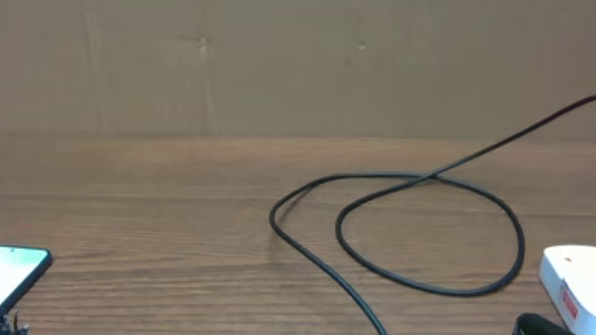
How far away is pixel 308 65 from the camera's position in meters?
0.605

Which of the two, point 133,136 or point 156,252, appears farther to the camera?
point 133,136

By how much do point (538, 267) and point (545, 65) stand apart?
28.0cm

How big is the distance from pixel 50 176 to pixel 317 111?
0.326 meters

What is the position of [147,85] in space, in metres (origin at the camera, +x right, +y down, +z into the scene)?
(-0.194, -0.106, 0.633)

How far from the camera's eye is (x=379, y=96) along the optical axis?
0.613 meters

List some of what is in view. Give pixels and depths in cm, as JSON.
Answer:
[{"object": "cardboard wall", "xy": [272, 3], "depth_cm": 57.8}]

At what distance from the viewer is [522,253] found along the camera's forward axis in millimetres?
416

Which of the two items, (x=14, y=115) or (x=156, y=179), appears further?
(x=14, y=115)

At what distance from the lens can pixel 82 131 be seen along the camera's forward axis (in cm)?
66.7

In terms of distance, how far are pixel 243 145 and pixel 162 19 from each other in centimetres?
18.2

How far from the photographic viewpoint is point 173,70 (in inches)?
24.46

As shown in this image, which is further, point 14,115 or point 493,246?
point 14,115

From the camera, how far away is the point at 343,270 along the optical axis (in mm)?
404

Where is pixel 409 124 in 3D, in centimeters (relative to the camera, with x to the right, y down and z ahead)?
(13.6, -5.4, 62.4)

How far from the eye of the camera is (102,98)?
64.4 cm

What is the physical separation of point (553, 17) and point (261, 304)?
44.8 cm

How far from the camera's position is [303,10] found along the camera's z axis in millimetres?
578
